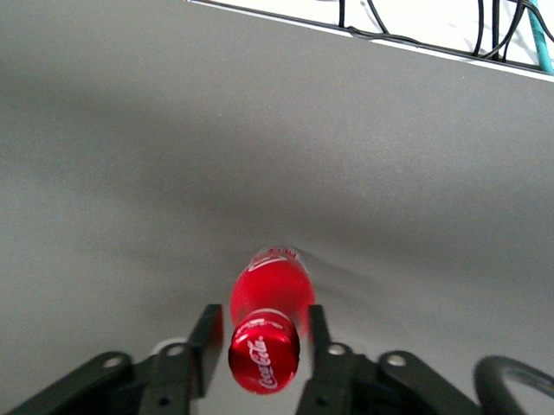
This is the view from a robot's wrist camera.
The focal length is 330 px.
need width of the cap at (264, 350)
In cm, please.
2.7 cm
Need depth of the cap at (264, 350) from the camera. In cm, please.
12.3 cm
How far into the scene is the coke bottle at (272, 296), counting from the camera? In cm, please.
16.6 cm
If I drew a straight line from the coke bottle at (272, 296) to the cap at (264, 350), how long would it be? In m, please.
0.043 m
